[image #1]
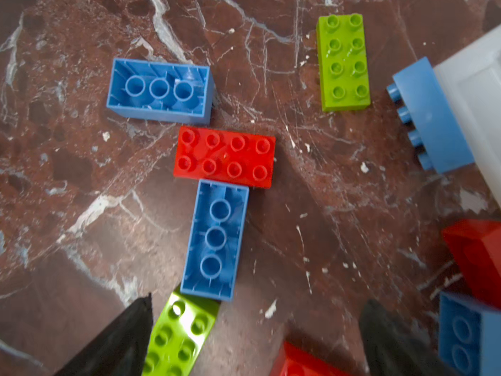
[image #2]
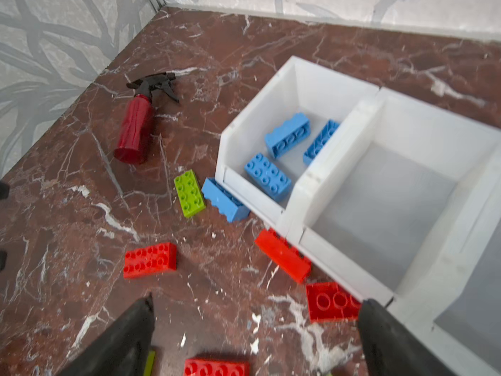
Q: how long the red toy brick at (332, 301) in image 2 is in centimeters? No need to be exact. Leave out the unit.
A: 5
